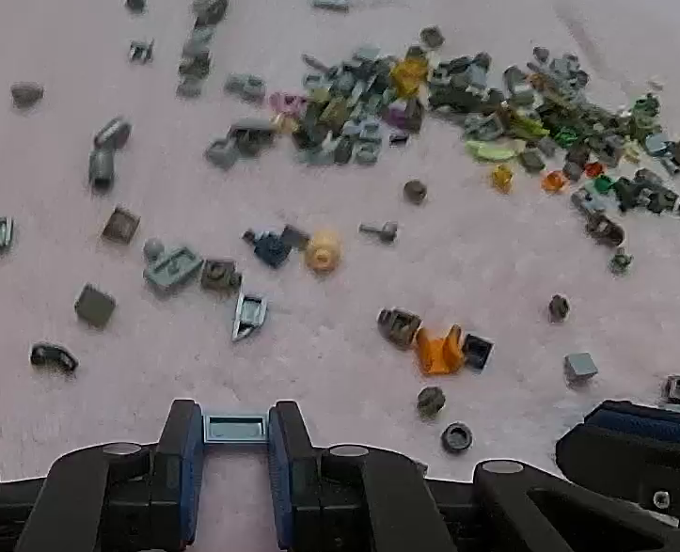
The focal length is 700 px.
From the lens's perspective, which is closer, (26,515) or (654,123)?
(26,515)

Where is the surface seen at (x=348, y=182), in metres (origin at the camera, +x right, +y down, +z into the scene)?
(0.003, -0.031, 0.233)

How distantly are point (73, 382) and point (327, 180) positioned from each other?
0.351ft

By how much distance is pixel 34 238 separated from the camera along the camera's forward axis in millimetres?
188

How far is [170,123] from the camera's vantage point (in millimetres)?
228

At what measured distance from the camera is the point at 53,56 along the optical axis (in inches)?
9.27

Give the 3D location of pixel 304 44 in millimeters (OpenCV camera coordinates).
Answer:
(-13, -93, 273)

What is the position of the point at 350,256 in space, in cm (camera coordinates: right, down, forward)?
(0.3, -0.6, 21.4)

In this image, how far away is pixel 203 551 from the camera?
0.152 meters

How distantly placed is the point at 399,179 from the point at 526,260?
0.169 ft

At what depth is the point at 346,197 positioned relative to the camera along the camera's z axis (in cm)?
22.8

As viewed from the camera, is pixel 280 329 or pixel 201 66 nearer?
pixel 280 329

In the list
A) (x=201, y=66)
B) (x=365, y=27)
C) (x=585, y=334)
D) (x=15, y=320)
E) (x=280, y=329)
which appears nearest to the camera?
(x=15, y=320)

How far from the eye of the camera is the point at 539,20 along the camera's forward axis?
1.117 feet

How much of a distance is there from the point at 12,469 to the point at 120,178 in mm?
98

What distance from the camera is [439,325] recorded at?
207mm

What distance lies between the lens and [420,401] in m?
0.187

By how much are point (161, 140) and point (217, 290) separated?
0.061 m

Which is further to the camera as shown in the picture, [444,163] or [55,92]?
[444,163]

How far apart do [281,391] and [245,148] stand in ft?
0.286

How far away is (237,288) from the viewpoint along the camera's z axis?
0.645ft

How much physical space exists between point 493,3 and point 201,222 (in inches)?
8.57

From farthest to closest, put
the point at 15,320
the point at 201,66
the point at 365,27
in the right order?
the point at 365,27 → the point at 201,66 → the point at 15,320
